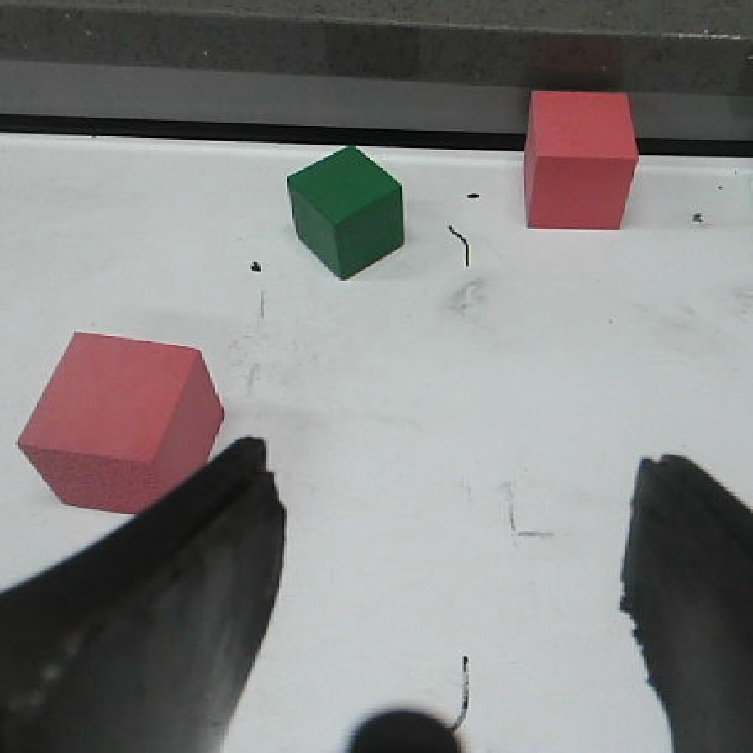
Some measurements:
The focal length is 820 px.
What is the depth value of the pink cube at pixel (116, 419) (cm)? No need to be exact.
Approximately 35 cm.
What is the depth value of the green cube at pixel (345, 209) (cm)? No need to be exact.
Approximately 45 cm.
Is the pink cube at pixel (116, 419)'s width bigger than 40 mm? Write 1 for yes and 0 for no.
1
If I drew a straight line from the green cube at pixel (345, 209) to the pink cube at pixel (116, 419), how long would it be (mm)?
Approximately 164 mm.
